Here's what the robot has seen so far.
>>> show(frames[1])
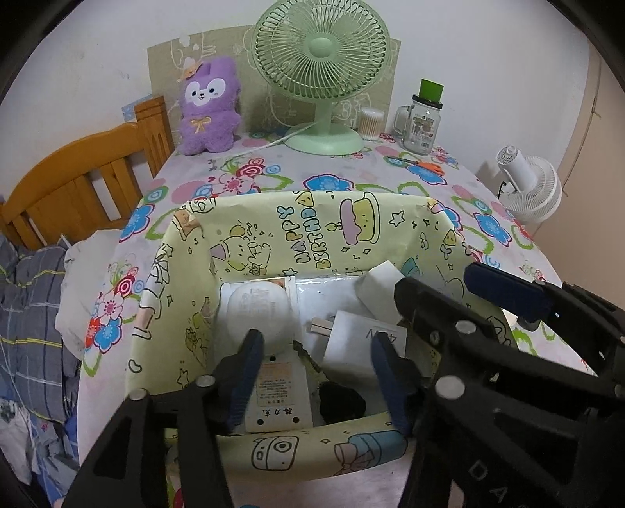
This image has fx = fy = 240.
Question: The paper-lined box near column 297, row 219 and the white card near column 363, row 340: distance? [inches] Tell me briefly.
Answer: approx 3.8 inches

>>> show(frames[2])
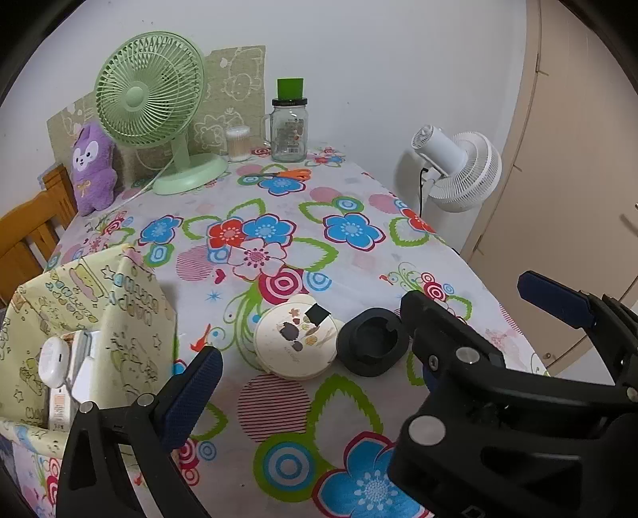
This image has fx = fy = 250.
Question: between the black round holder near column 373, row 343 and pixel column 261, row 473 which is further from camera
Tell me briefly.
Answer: Looks like the black round holder near column 373, row 343.

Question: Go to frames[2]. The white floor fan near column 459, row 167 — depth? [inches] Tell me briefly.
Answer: That's 22.7 inches.

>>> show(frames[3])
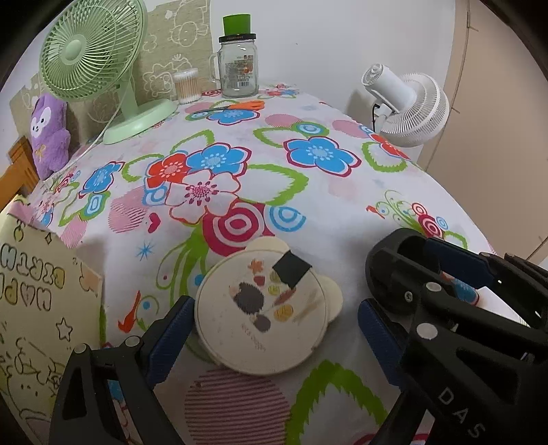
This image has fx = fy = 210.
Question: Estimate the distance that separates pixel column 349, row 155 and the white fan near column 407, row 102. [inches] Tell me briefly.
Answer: Roughly 19.0 inches in a straight line.

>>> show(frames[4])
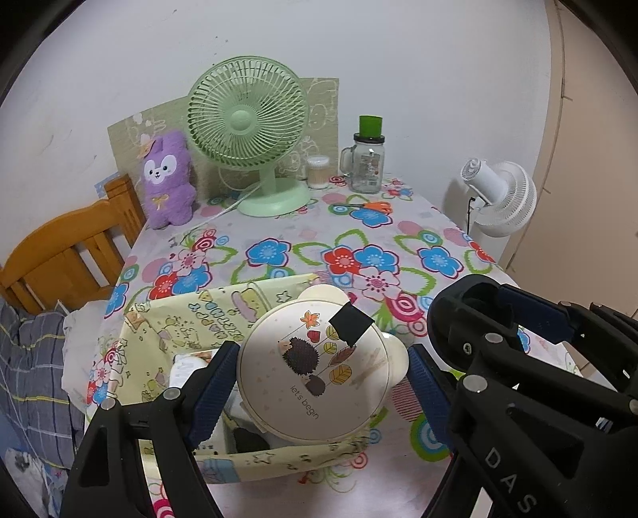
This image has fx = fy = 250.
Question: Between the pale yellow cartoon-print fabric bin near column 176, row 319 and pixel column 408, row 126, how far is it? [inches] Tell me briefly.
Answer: Roughly 29.2 inches.

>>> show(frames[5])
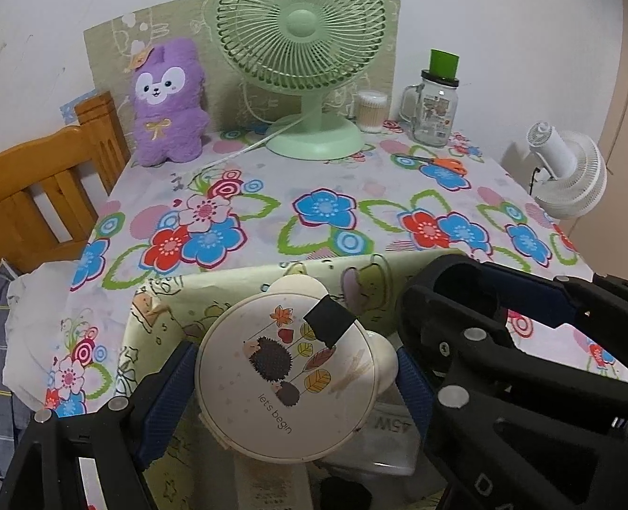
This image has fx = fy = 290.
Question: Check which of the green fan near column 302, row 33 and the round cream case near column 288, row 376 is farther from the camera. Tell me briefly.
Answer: The green fan is the more distant one.

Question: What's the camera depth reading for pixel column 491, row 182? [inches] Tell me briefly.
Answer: Maybe 16.5 inches.

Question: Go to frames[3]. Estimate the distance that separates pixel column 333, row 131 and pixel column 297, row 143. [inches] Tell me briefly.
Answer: Around 2.7 inches, point to point.

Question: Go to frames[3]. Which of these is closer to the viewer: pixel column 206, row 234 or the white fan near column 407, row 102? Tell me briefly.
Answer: Pixel column 206, row 234 is closer.

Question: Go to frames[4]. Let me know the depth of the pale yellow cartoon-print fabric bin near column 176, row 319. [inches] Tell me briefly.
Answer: Around 8.3 inches.

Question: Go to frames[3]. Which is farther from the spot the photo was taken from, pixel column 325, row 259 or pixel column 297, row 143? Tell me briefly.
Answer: Pixel column 297, row 143 sits farther back.

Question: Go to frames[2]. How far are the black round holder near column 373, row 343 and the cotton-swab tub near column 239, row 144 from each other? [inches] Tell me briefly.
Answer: Straight line: 19.4 inches.

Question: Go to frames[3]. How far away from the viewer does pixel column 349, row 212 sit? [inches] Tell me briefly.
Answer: 6.2 inches, roughly.

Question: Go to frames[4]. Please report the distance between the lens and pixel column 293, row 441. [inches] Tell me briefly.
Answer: It's about 3.5 inches away.

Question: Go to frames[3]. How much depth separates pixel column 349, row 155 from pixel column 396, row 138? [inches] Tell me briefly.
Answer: 11.9 inches, approximately.

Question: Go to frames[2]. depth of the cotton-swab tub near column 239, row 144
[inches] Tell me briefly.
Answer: About 18.1 inches from the camera.

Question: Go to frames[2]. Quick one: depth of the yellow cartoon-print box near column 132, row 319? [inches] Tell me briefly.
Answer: The depth is 4.9 inches.

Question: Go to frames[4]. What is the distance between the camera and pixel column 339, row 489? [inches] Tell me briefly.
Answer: Around 6.3 inches.

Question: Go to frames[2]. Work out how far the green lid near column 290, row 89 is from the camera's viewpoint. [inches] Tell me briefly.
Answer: The depth is 14.4 inches.

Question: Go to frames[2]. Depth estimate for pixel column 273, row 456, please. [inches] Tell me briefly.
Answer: Estimated at 5.5 inches.

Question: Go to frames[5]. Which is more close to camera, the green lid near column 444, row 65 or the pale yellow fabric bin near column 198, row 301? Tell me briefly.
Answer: It's the pale yellow fabric bin.

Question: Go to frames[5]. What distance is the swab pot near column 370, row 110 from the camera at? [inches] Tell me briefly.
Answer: It's about 19.3 inches away.

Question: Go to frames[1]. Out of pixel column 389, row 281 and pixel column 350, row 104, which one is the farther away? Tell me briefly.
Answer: That's pixel column 350, row 104.

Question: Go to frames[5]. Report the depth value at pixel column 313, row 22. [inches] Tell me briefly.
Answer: Estimated at 9.6 inches.

